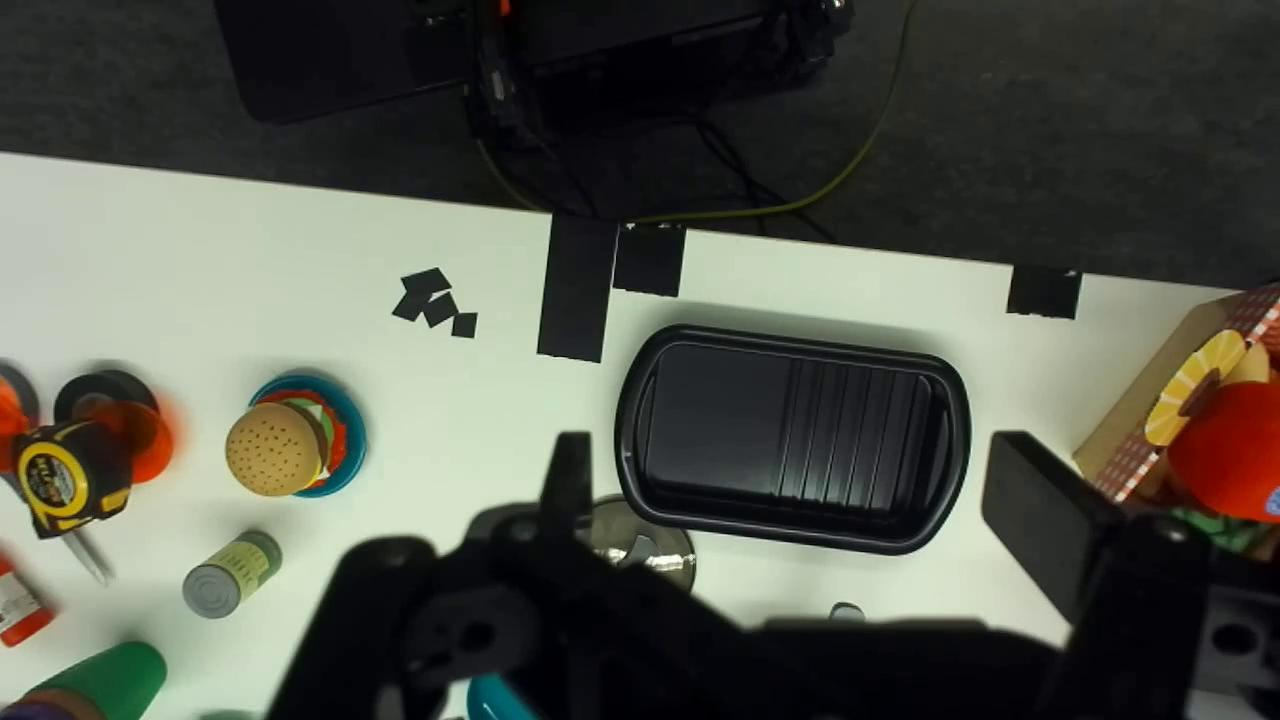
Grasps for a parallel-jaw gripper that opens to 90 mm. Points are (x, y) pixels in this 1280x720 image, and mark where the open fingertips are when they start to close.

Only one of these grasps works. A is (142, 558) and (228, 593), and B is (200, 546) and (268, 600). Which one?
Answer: B

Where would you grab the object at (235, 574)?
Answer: [[206, 542], [262, 602]]

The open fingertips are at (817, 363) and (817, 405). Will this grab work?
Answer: No

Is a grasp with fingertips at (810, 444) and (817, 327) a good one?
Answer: Yes

